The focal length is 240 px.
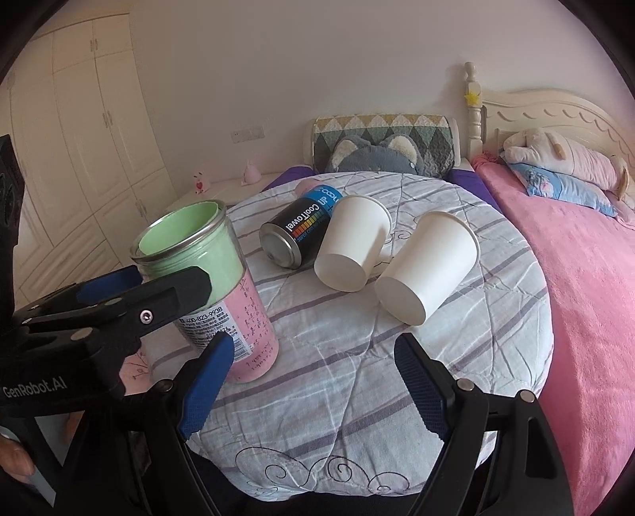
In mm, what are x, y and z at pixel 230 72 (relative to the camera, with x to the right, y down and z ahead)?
(-508, -1229, 1069)

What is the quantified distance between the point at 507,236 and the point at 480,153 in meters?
1.012

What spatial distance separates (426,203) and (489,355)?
281 mm

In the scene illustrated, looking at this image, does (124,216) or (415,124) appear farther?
(124,216)

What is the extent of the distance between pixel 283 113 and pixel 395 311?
1388mm

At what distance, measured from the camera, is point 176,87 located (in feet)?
3.921

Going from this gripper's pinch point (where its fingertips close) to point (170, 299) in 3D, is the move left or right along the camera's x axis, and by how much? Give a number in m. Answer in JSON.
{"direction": "left", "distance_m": 0.057}

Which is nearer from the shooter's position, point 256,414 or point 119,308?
point 119,308

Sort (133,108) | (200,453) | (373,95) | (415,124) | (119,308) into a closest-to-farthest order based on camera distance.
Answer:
(119,308)
(200,453)
(415,124)
(373,95)
(133,108)

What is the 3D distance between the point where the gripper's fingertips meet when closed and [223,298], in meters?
0.059

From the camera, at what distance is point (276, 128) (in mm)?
1268

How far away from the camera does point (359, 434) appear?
0.445 feet

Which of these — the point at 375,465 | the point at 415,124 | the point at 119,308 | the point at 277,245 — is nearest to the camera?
the point at 119,308

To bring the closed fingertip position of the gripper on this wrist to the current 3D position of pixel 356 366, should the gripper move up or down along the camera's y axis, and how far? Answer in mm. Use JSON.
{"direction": "down", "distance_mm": 37}

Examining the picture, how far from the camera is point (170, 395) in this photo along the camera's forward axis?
6.5cm

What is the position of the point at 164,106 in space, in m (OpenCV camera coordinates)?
(-1.158, -1.295, 1.324)

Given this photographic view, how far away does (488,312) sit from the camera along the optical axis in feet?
0.596

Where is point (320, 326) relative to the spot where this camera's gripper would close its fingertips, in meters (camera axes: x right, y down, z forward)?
(0.005, 0.012, 0.089)

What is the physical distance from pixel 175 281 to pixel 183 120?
194.3cm

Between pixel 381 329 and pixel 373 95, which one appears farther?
pixel 373 95

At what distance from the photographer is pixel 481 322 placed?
177 millimetres

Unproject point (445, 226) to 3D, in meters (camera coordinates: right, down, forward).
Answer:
(0.116, -0.040, 0.189)

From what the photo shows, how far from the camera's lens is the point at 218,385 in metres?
0.090

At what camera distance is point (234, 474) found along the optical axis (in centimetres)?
14.0

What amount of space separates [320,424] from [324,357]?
5.7 cm

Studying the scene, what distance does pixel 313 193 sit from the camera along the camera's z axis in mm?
303

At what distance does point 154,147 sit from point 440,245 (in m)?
2.256
